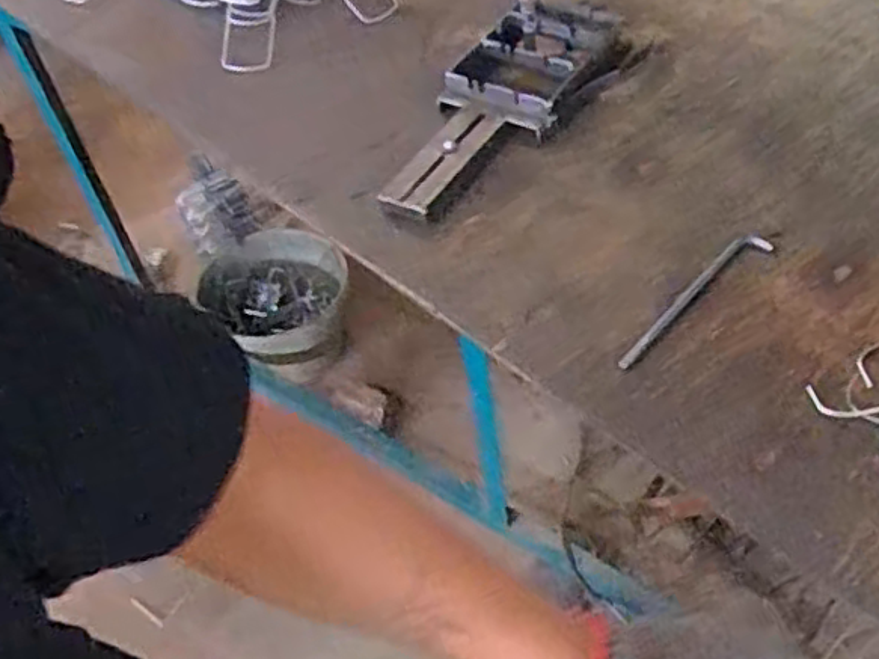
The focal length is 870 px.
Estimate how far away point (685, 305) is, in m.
0.82
